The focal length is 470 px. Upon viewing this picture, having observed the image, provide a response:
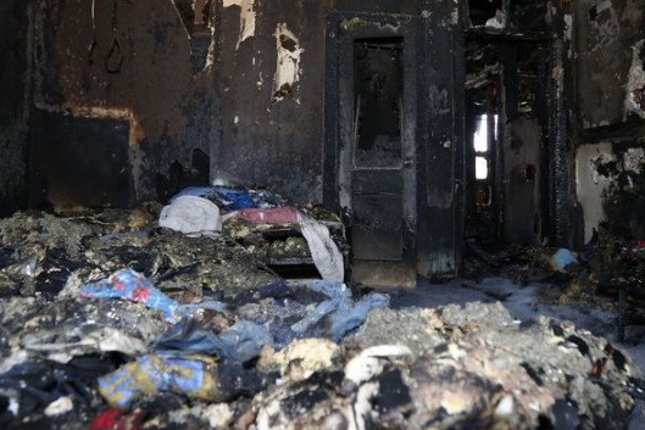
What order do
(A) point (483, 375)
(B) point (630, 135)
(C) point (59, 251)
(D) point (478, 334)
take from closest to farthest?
1. (A) point (483, 375)
2. (D) point (478, 334)
3. (C) point (59, 251)
4. (B) point (630, 135)

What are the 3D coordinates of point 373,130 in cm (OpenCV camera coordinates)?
(68, -109, 593)

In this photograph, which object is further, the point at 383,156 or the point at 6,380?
the point at 383,156

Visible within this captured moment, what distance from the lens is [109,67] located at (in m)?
5.14

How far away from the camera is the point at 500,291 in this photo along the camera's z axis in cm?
488

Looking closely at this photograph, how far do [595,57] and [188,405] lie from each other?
5.58 m

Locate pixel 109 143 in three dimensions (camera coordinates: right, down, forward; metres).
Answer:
(-2.20, -0.78, 5.21)

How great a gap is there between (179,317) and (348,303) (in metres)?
0.90

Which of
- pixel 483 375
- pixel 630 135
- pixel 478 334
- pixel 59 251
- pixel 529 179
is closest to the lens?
pixel 483 375

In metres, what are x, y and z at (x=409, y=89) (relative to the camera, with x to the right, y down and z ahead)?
(1.02, -1.46, 5.25)

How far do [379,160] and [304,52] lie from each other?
1494mm

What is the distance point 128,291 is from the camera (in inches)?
104

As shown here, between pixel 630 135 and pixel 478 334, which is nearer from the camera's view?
pixel 478 334

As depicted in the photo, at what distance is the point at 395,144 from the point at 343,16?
64.6 inches

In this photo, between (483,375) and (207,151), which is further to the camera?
(207,151)

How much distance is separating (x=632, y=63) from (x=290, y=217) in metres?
3.94

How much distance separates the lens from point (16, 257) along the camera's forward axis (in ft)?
10.7

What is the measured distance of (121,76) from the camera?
5.17m

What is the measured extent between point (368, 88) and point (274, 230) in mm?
2676

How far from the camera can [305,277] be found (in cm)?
418

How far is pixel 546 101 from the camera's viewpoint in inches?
224

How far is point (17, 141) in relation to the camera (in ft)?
15.5

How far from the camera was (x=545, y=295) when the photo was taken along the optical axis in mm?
4506
